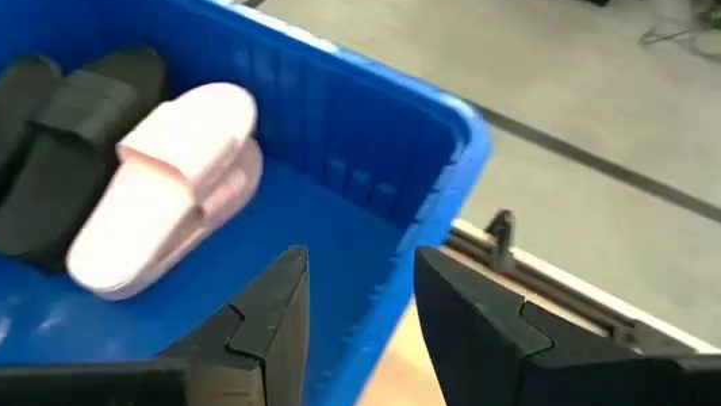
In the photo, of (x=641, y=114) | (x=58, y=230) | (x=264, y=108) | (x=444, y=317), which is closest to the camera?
(x=444, y=317)

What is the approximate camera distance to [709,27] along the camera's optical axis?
2337 mm

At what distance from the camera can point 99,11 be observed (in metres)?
0.52

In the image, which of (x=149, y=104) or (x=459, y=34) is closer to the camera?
(x=149, y=104)

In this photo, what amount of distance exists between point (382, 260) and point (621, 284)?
1352mm

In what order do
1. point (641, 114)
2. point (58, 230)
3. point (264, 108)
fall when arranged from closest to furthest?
1. point (58, 230)
2. point (264, 108)
3. point (641, 114)

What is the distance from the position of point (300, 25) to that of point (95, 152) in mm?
1861

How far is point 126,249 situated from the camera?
41.3 centimetres

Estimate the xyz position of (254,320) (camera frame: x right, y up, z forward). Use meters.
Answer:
(-0.016, -0.018, 0.067)

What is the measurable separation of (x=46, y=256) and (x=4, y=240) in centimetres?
4.4

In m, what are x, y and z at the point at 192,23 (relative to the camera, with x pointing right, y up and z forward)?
(-0.181, 0.193, 0.454)

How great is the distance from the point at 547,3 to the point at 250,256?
242.2cm

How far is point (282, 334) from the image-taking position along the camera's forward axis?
0.213 feet

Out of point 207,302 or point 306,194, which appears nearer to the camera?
point 207,302

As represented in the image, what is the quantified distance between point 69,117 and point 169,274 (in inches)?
7.64

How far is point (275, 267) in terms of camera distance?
0.09 m

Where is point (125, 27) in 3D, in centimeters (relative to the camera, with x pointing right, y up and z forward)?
(-29.2, 21.7, 51.7)

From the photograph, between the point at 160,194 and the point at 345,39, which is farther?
the point at 345,39

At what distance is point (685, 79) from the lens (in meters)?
2.12

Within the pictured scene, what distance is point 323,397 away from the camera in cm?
25.3

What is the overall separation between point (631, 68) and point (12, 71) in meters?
2.40

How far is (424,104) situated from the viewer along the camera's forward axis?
1.271 feet

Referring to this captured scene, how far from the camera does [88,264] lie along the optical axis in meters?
0.41
